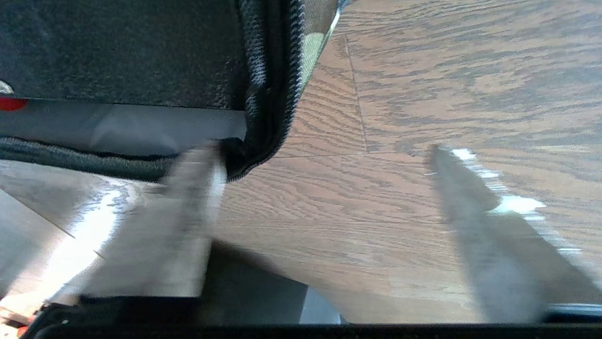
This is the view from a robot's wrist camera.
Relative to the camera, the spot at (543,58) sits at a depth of 8.4in.
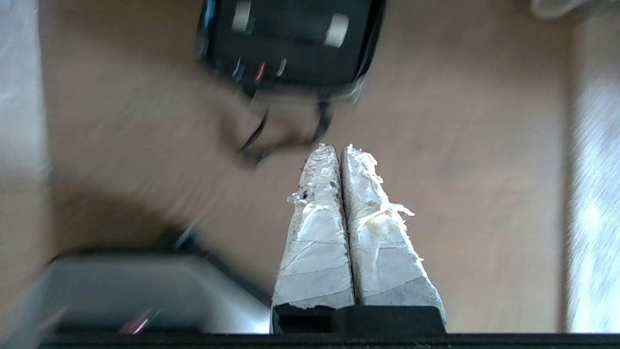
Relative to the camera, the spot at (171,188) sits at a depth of 28.7in.
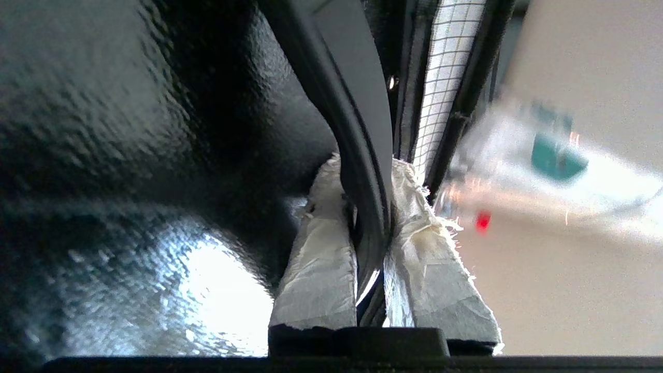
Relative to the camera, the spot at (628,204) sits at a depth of 16.3in.
